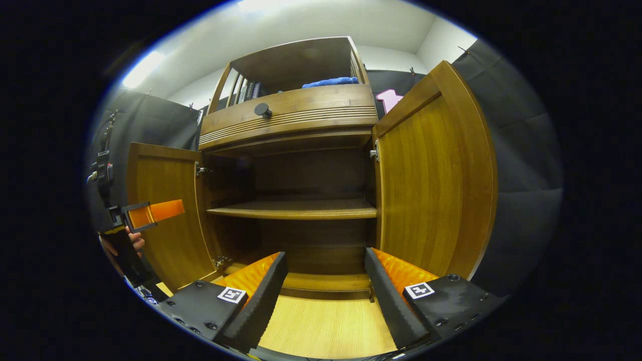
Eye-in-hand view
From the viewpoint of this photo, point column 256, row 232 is 30.6 inches away.
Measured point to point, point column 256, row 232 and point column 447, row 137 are 34.9 inches apart.
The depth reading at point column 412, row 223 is 7.6 inches.
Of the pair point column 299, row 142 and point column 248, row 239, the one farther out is point column 248, row 239.
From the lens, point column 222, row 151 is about 16.9 inches away.
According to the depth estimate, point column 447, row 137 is 4.3 inches from the camera.
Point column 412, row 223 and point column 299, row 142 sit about 14.4 inches from each other.
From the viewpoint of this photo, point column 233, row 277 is 3.5 inches away.
